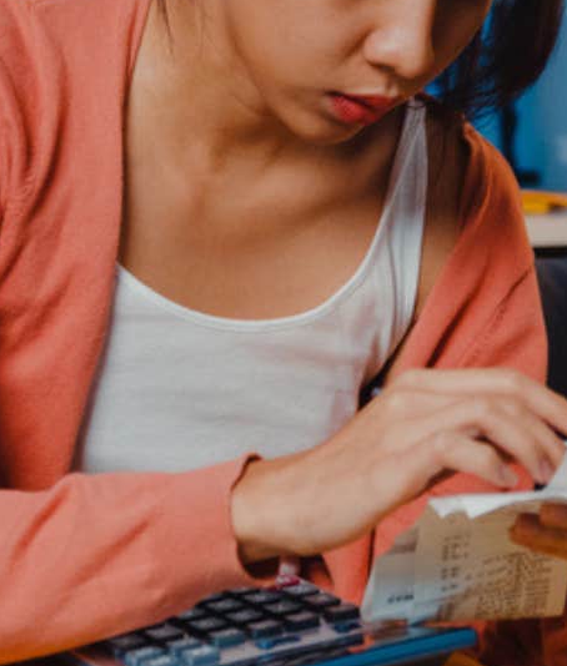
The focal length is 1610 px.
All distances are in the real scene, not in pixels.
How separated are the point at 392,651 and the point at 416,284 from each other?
41 centimetres

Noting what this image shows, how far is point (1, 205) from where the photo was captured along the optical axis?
3.05ft

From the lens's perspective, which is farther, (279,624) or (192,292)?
(192,292)

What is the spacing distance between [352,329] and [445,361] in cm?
7

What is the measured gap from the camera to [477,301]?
1089mm

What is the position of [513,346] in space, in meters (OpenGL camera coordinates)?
(0.16, -0.01, -1.08)

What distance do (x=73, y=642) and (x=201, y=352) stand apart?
0.31 m

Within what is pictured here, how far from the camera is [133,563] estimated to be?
78 centimetres

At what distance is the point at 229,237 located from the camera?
108 centimetres

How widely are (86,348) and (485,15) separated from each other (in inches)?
12.3

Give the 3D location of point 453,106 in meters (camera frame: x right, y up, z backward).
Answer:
(0.12, 0.16, -1.12)

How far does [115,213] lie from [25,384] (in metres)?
0.11

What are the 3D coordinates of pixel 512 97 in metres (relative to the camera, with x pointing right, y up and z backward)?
(0.16, 0.17, -1.12)

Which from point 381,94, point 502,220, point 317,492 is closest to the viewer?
point 317,492

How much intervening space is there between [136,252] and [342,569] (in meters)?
0.25

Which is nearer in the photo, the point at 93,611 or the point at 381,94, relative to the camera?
the point at 93,611

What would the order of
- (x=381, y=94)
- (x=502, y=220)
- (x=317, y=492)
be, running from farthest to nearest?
(x=502, y=220)
(x=381, y=94)
(x=317, y=492)

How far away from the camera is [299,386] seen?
1.09m

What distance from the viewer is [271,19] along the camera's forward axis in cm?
93

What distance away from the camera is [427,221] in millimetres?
1122

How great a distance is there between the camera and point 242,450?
1.08 metres

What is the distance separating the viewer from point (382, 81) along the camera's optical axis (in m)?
0.93

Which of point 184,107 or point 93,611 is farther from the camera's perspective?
point 184,107
